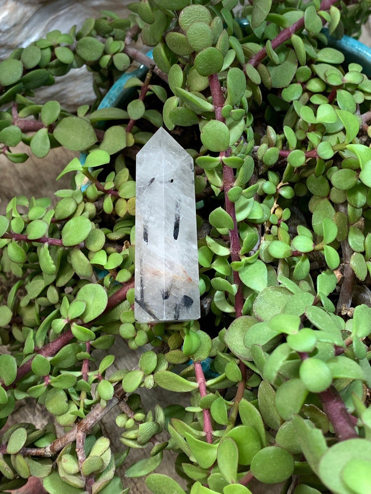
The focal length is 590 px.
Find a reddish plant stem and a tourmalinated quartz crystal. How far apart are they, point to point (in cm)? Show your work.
Reddish plant stem: pixel (226, 188), depth ≈ 20.7 cm
Tourmalinated quartz crystal: pixel (165, 233), depth ≈ 19.8 cm
Offset in the image plane ≈ 2.6 cm
Depth offset = 20.7 − 19.8 = 0.9 cm
Total distance = √(offset in the image plane² + depth offset²) = √(2.6² + 0.9²) = 2.8 cm
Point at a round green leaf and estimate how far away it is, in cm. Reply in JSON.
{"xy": [75, 133], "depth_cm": 25.5}
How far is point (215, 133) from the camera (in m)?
0.195
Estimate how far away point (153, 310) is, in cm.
19.5
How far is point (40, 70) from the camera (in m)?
0.268
